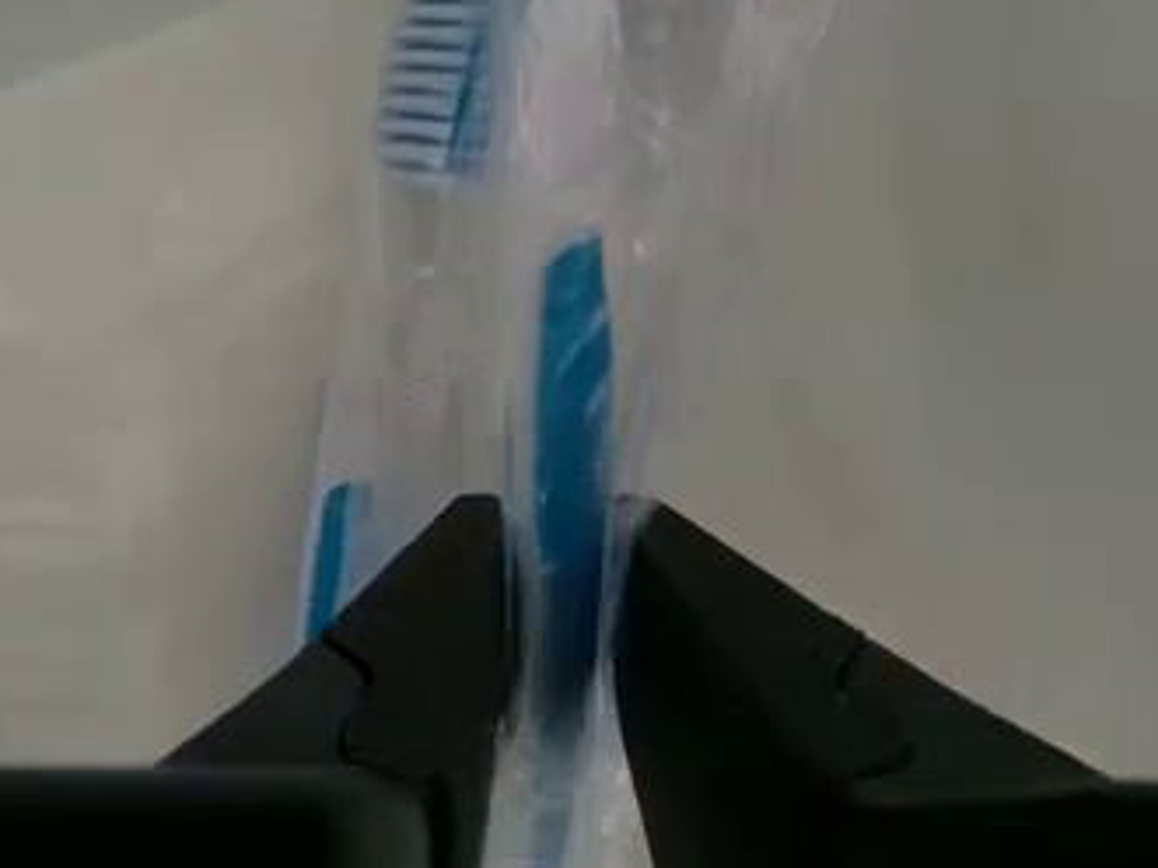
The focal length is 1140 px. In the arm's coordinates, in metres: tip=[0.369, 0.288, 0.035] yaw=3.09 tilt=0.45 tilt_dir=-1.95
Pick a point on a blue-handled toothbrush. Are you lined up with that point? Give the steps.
Blue-handled toothbrush: at (565, 390)
Going straight down, the gripper lands at: (548, 545)
Offset right in the image ≈ -0.003 m
Offset up in the image ≈ 0.015 m
Image right, in the arm's axes = (cos(yaw), sin(yaw)) = (cos(3.09), sin(3.09)) = (-0.999, 0.052)
Image up, in the arm's axes = (-sin(yaw), cos(yaw)) = (-0.052, -0.999)
Move = offset right × image right + offset up × image up = -0.003 × (-0.999, 0.052) + 0.015 × (-0.052, -0.999) = (0.002, -0.015) m
Target = tip + move = (0.369, 0.288) + (0.002, -0.015) = (0.371, 0.273) m
Length of the move = √(0.002² + (-0.015)²) = 0.015 m
Lined up (within 0.02 m)? 0.015 < 0.02, so yes
